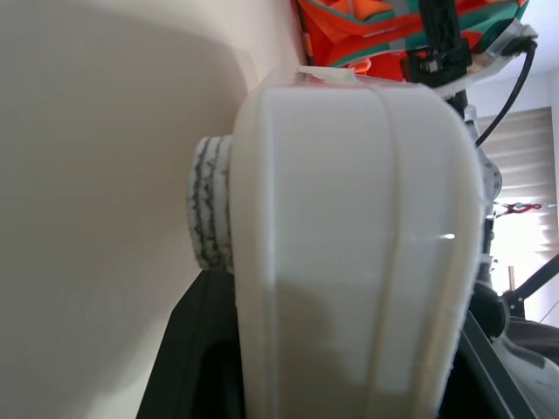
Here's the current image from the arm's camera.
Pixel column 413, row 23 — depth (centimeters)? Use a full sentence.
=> From where the picture was taken, pixel column 413, row 23 is about 33.4 cm away.
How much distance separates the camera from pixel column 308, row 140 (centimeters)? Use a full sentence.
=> Pixel column 308, row 140 lies at roughly 5.5 cm from the camera.
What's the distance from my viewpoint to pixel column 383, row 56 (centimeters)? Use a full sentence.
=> From the lens, pixel column 383, row 56 is about 37.8 cm away.
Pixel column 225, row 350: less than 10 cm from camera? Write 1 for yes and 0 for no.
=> 1
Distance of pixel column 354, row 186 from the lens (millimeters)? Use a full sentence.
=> From the viewpoint of this photo, pixel column 354, row 186 is 54 mm away.
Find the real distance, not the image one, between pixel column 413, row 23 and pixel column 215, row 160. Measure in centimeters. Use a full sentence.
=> The direct distance between pixel column 413, row 23 and pixel column 215, row 160 works out to 35.5 cm.
